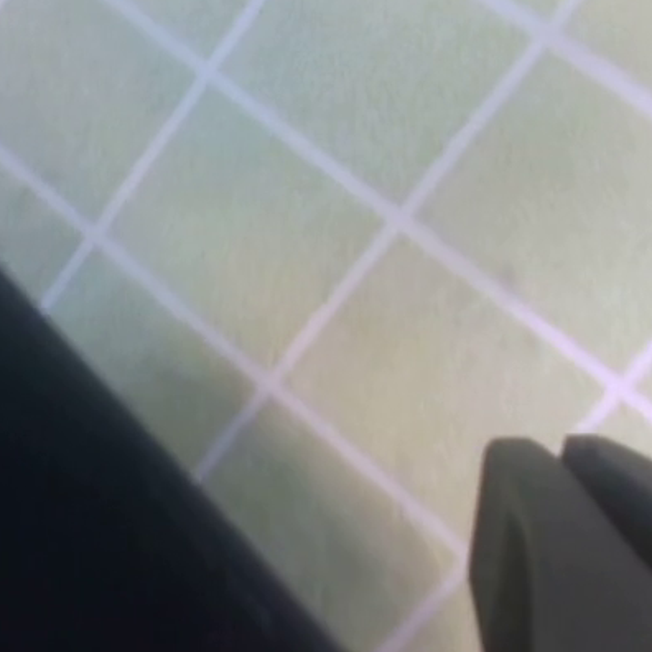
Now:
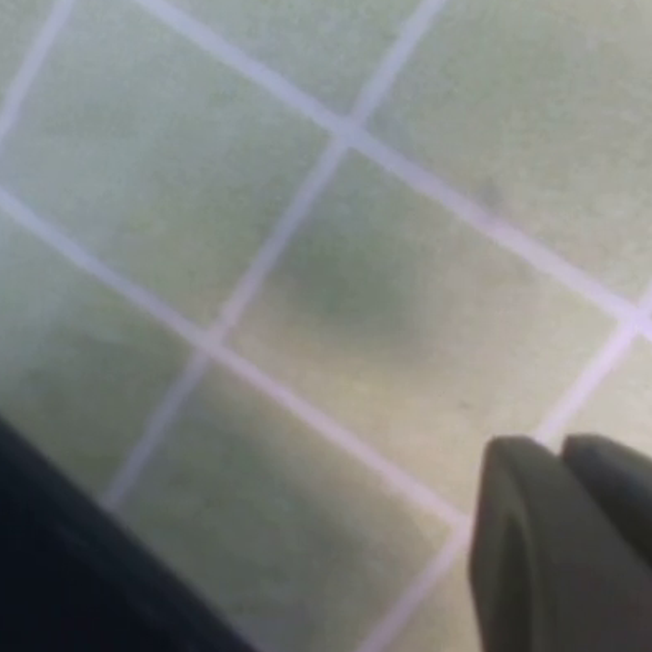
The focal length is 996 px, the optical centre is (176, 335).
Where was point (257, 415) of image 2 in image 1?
[303, 446]
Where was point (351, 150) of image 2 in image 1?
[401, 234]
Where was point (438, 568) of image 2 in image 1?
[442, 592]
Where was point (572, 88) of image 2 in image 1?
[579, 201]
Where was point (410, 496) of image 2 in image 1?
[426, 526]
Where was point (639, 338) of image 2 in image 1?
[622, 404]
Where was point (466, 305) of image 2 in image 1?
[484, 367]
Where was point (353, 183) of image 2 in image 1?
[400, 261]
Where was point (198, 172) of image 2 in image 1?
[276, 242]
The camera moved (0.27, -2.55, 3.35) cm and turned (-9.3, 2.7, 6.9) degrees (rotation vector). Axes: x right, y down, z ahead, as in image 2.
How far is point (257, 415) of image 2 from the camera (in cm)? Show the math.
Same point in image 1: (303, 446)
Lens distortion: small
With the camera's turn undone = (303, 446) rotated by (9.3, -2.7, -6.9) degrees = (258, 271)
Shift in y = 271 − 415 = -144 px
Pixels from centre = 271 − 335 = -64 px
Depth = (focal length × move down − pixels from centre × move ahead) / shift = (996 × (-2.55) − (-64) × 3.35) / (-144) = (-2539.8 − (-214.4)) / (-144) = -2325.4 / (-144) = 16.1 cm
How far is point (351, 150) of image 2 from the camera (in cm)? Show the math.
Same point in image 1: (401, 234)
Lens distortion: small
With the camera's turn undone = (401, 234) rotated by (9.3, -2.7, -6.9) degrees = (335, 44)
Shift in y = 44 − 150 = -106 px
Pixels from centre = 44 − 335 = -291 px
Depth = (focal length × move down − pixels from centre × move ahead) / shift = (996 × (-2.55) − (-291) × 3.35) / (-106) = (-2539.8 − (-974.85)) / (-106) = -1564.95 / (-106) = 14.8 cm
